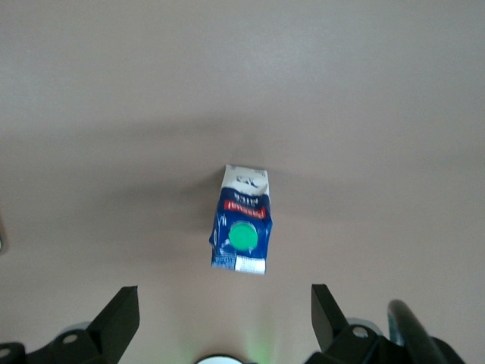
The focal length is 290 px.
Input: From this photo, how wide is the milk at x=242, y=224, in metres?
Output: ~0.07 m.
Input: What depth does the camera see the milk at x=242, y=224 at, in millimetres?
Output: ~351 mm.
